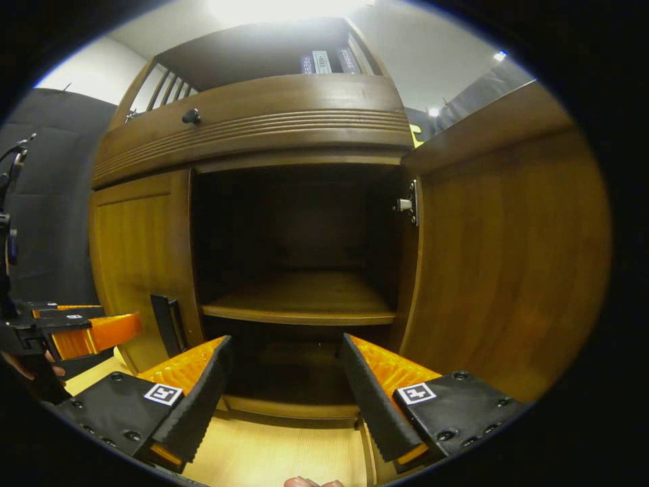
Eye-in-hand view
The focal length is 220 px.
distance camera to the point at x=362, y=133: 22.4cm
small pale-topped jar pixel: Not in this picture
